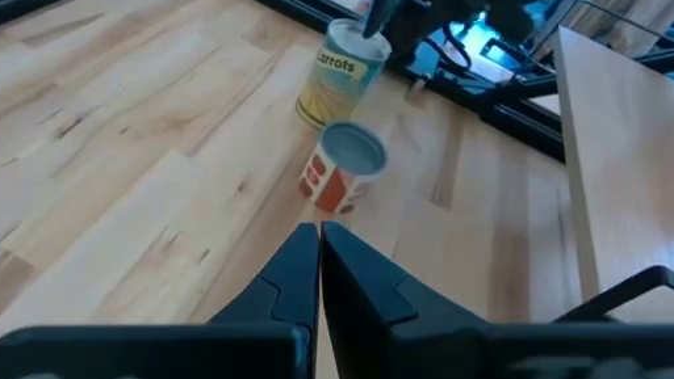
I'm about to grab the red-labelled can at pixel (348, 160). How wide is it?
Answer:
roughly 5.6 cm
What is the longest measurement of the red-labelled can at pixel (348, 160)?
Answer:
roughly 8.3 cm
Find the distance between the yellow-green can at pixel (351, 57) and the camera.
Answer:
roughly 39.9 cm
